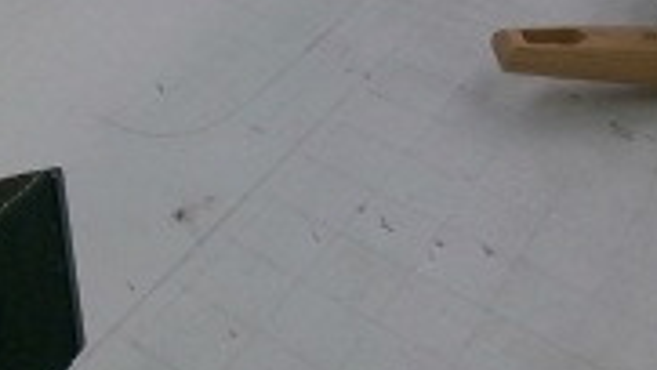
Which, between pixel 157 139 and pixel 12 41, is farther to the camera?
pixel 12 41

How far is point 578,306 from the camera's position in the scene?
213 mm

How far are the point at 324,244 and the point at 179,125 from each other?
68 millimetres

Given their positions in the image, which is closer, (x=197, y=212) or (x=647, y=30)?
(x=197, y=212)

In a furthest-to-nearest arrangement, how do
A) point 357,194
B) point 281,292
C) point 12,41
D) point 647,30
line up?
point 12,41, point 647,30, point 357,194, point 281,292

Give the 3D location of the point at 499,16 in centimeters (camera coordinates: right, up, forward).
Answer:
(6.7, 6.7, 30.6)

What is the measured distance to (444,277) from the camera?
219 mm

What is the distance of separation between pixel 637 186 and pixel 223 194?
12.9 centimetres

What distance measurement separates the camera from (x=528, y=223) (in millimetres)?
233

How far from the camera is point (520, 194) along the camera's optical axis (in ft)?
0.791

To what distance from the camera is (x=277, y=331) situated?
0.206 m

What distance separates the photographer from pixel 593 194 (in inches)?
9.52

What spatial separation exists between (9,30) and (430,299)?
18.4cm

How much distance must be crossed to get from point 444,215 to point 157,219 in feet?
0.275

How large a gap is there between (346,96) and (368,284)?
3.11 inches

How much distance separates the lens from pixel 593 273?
0.724ft

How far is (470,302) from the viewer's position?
0.700 feet

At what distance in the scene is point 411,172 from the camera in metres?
0.247

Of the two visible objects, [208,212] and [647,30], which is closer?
[208,212]

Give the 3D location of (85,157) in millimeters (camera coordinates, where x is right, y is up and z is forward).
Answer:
(-75, 9, 248)

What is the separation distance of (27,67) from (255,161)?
0.303 ft

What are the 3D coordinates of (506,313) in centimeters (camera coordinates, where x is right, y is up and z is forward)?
(4.8, -3.5, 21.1)

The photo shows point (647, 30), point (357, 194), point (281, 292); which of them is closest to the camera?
point (281, 292)
